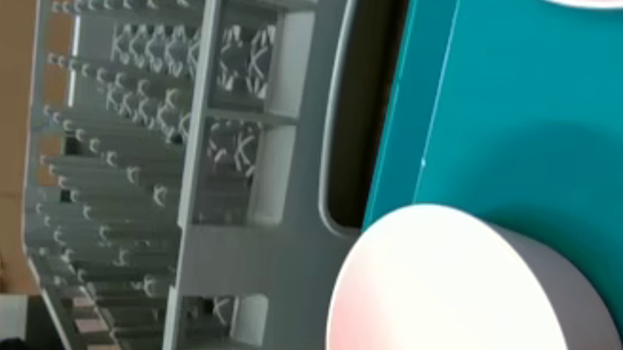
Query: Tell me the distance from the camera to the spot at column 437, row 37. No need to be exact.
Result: 29 centimeters.
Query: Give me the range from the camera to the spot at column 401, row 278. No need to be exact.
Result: 26 centimeters.
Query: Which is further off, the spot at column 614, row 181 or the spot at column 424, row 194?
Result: The spot at column 424, row 194.
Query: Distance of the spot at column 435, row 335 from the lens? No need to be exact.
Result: 26 centimeters.
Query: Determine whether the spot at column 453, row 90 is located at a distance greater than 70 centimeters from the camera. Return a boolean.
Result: False
